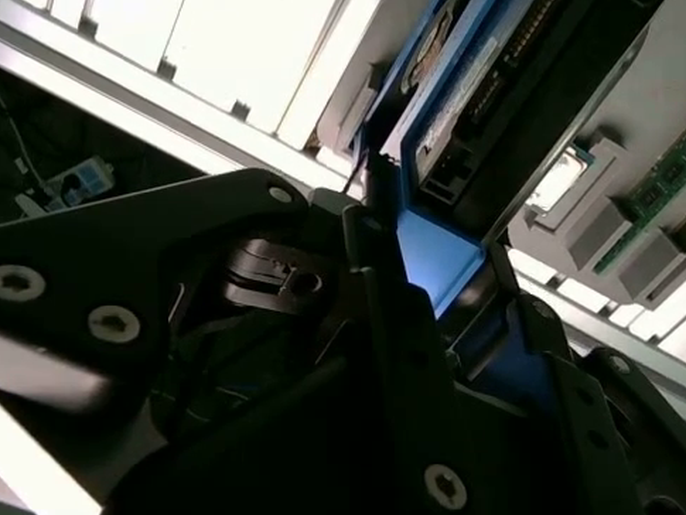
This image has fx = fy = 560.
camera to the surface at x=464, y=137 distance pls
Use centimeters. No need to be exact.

It's about 13cm away.

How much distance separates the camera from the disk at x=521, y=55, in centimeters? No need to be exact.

Looks like 12cm.

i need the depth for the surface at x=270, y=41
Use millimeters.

It's 263mm away.

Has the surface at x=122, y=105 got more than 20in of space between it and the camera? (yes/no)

No.

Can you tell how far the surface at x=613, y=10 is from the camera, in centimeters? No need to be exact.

Estimated at 11cm.

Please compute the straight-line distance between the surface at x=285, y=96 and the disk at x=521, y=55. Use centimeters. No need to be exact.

Best guess: 18cm.

